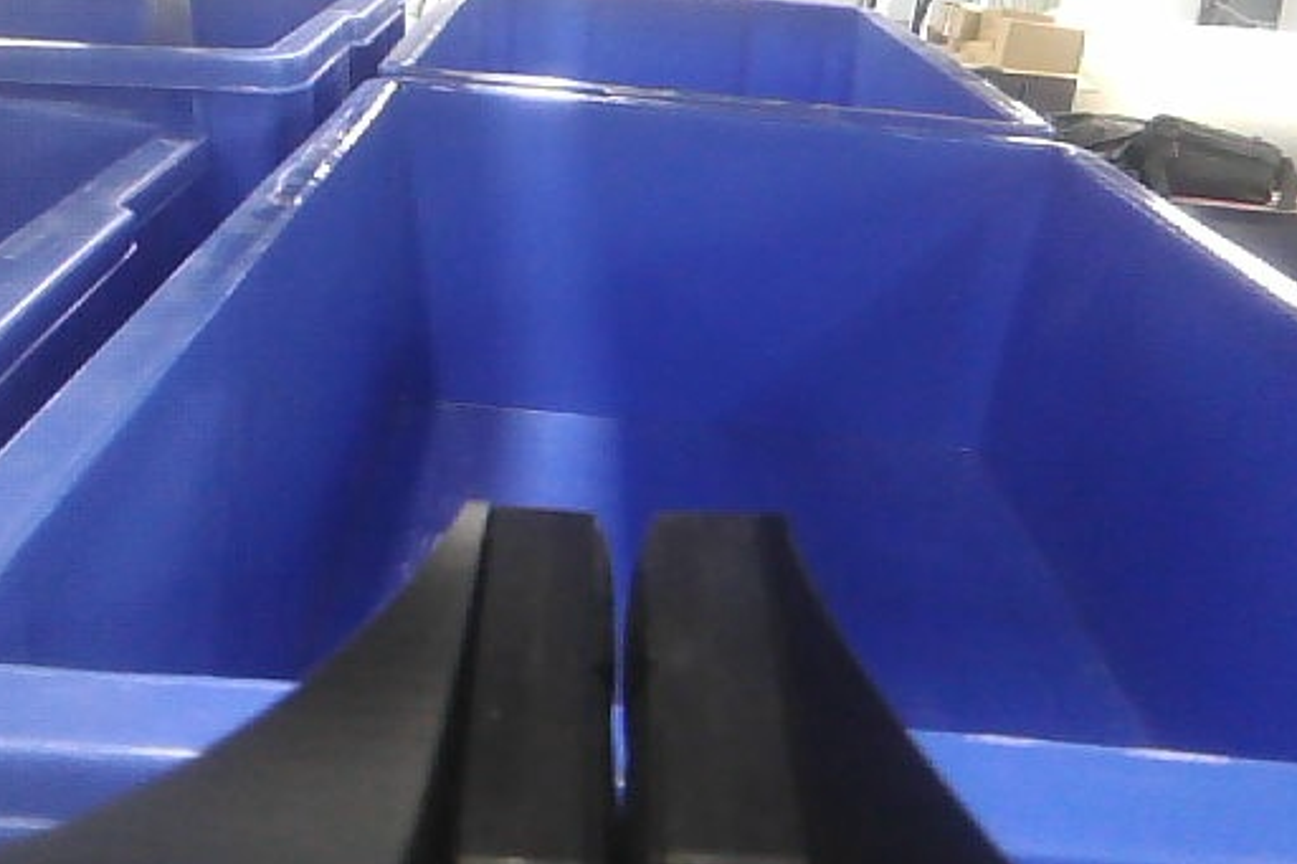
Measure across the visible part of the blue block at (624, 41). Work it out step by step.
Real size ≈ 33.9 cm
Opposite edges: (420, 22), (973, 75)
Apparent size = √((973 - 420)² + (75 - 22)²) = 556 px
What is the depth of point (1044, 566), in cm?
55.2
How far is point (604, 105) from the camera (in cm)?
60.3
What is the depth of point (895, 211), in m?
0.62
